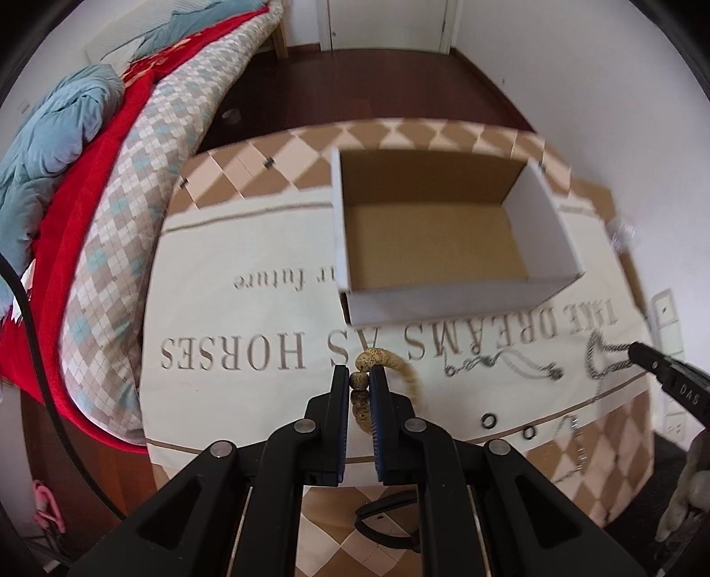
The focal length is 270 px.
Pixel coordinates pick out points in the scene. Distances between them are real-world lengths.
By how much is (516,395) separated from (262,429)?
0.683 ft

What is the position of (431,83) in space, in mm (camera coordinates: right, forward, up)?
(407, 1107, 1203)

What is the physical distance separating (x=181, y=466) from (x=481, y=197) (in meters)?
0.385

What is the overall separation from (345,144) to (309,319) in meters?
0.210

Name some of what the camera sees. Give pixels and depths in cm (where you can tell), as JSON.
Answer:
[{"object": "printed cloth", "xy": [248, 249], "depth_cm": 23.8}, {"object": "bed", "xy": [133, 147]}, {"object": "beaded bracelet", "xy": [401, 371]}, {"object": "thin silver necklace", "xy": [487, 361]}, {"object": "open cardboard box", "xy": [447, 306], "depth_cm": 18.6}]

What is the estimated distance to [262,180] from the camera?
26.8cm

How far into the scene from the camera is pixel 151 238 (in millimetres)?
298

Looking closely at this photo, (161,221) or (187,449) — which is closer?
(187,449)

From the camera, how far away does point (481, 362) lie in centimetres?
20.2

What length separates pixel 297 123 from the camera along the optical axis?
0.960 metres

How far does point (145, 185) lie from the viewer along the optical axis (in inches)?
11.27

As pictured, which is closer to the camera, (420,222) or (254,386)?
(254,386)

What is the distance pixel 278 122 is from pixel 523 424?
1284 mm

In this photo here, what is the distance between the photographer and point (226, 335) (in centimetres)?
21.1

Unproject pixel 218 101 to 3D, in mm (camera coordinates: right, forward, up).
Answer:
(-323, 447, 467)

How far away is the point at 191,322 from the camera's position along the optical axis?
216mm

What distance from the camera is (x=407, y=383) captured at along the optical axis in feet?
0.651

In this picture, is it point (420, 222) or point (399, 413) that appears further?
point (420, 222)
